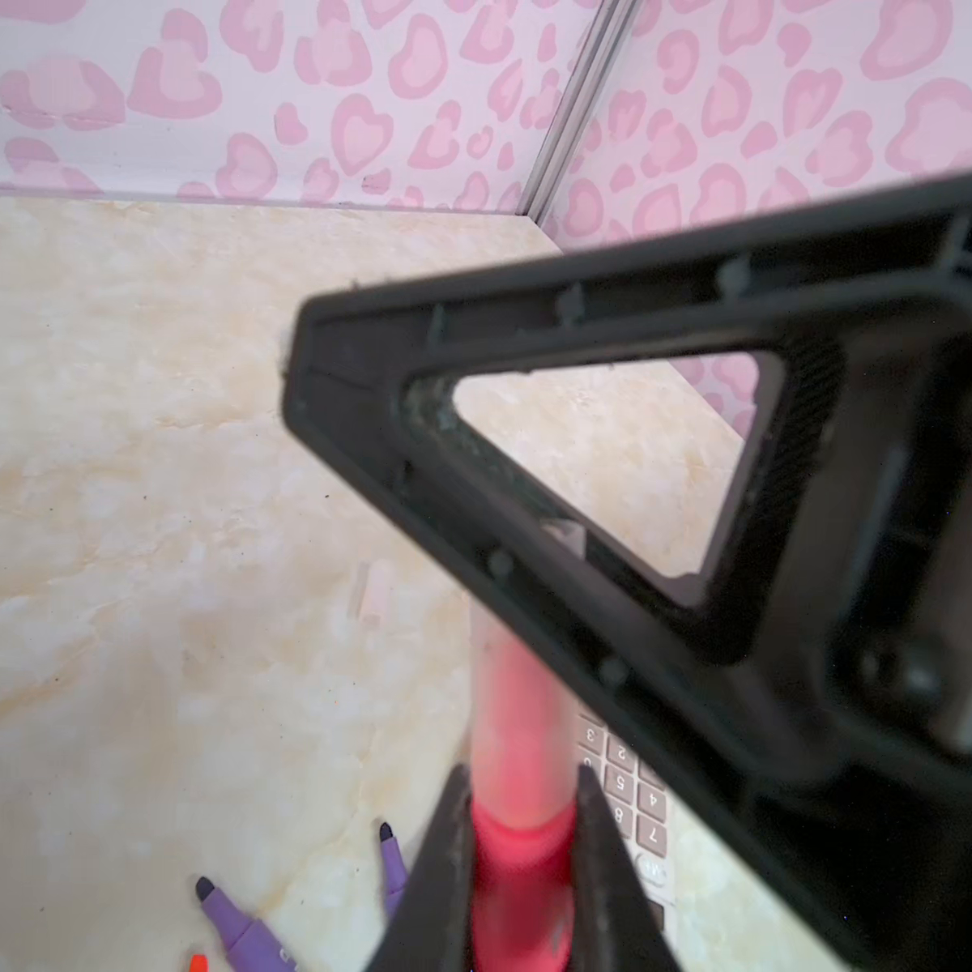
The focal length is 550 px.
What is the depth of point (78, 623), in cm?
25.6
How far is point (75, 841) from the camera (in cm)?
21.2
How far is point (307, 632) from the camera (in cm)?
29.8
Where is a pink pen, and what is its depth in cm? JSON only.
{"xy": [509, 855], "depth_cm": 7.1}
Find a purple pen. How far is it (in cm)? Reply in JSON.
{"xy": [240, 929], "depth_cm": 21.1}
